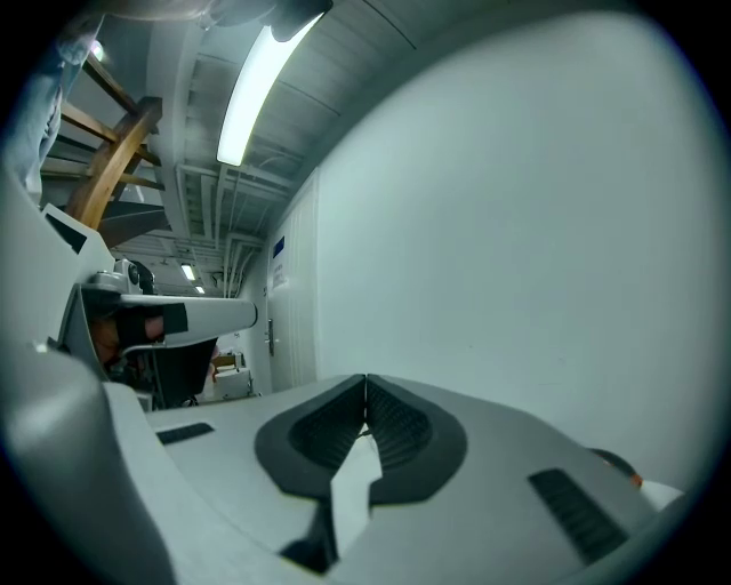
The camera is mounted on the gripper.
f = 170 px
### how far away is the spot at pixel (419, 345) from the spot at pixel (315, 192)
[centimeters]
~102 cm

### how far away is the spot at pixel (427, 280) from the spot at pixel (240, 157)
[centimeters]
~139 cm

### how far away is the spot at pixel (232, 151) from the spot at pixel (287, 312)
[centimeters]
~116 cm

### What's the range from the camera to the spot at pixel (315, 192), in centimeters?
Looks like 96 cm.

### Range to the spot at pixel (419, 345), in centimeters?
Depth: 45 cm.

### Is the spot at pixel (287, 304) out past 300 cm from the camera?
no

